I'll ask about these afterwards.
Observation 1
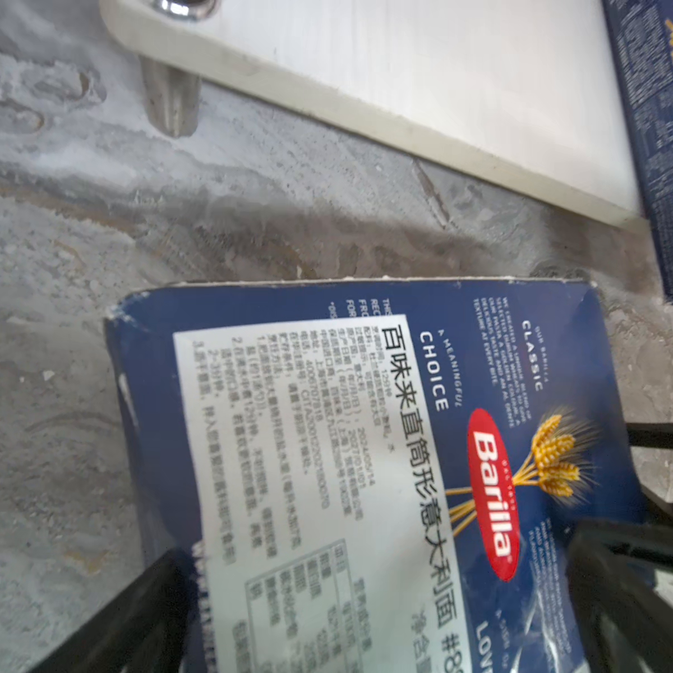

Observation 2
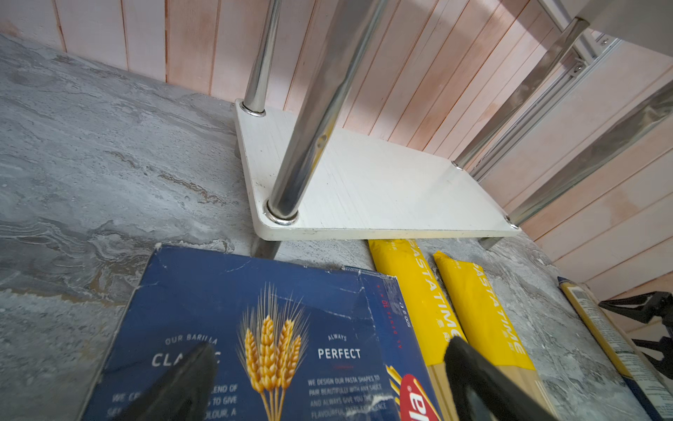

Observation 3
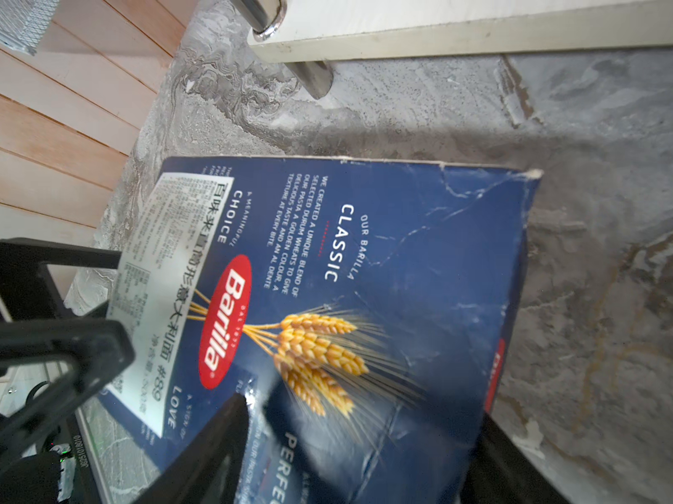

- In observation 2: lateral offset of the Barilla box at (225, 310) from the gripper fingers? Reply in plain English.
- Laterally, the Barilla box at (225, 310) lies away from the gripper tips by 0.057 m left.
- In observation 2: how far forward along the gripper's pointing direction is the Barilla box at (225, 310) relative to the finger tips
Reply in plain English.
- Counting only the direction the gripper points, the Barilla box at (225, 310) is ahead of the jaw tips by 0.029 m.
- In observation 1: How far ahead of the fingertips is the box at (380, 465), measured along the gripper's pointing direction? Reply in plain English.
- The remaining forward travel before the fingers are even with the box at (380, 465) is 0.014 m.
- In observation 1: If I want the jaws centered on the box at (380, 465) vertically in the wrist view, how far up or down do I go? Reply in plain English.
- Aligning the fingers with the box at (380, 465), as seen in the wrist camera, takes a vertical move of 0.015 m up.
